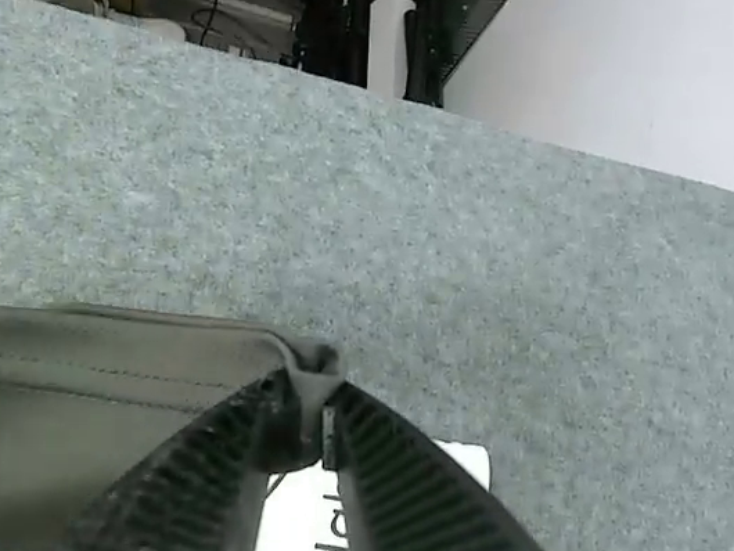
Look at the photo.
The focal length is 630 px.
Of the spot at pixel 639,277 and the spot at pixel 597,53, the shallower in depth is the spot at pixel 639,277.
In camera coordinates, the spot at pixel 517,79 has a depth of 92 cm.
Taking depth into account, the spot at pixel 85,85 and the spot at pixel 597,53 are 61 cm apart.
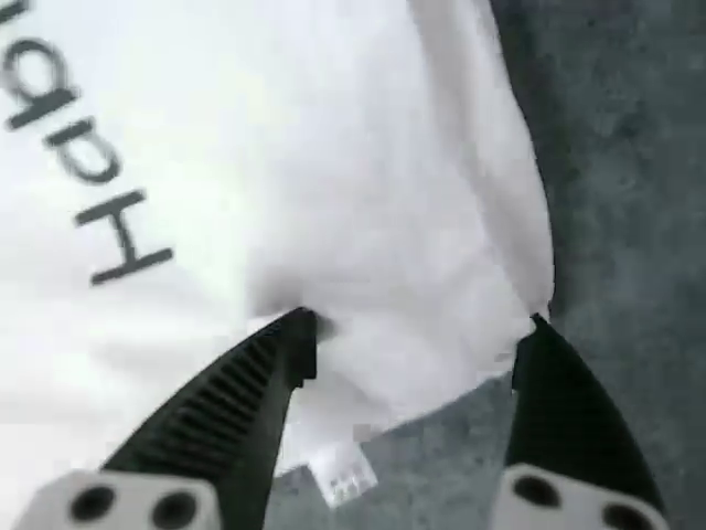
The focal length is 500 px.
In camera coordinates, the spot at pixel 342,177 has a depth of 11 cm.
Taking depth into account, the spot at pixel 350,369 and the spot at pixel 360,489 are 4 cm apart.
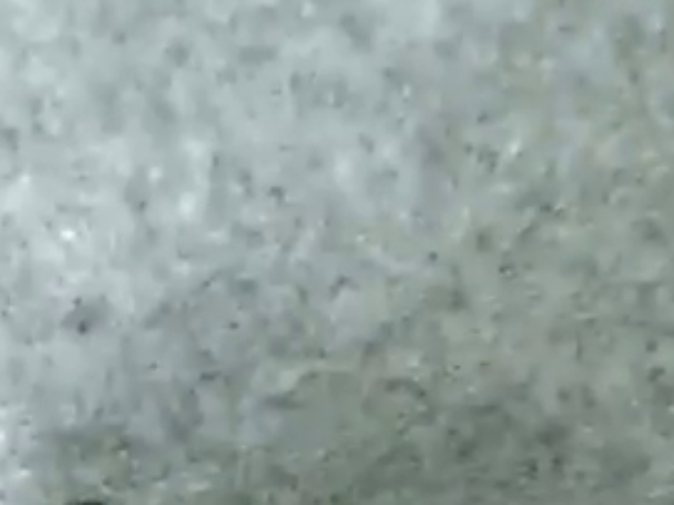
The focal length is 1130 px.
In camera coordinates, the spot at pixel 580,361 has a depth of 12 cm.
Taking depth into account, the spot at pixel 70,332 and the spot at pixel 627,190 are 6 cm apart.
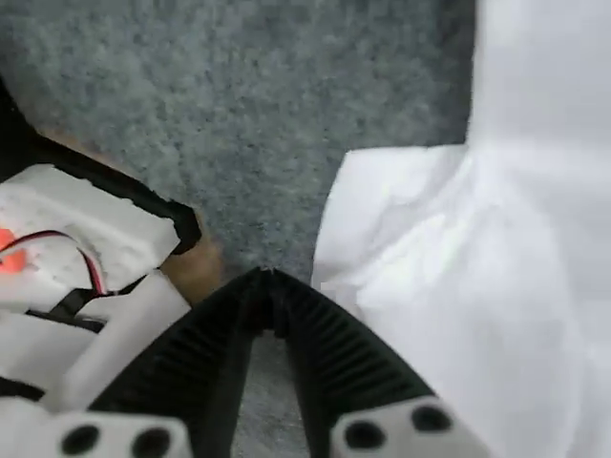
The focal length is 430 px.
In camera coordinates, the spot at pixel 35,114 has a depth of 14 cm.
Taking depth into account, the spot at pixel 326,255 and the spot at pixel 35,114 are 10 cm apart.
